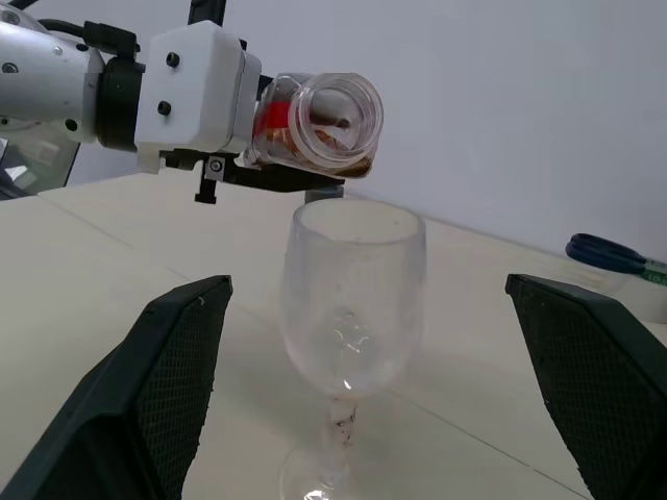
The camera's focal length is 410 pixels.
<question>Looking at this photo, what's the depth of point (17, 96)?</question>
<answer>about 17.7 centimeters</answer>
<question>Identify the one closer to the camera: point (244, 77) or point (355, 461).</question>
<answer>point (244, 77)</answer>
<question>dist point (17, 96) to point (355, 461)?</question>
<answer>about 26.6 centimeters</answer>
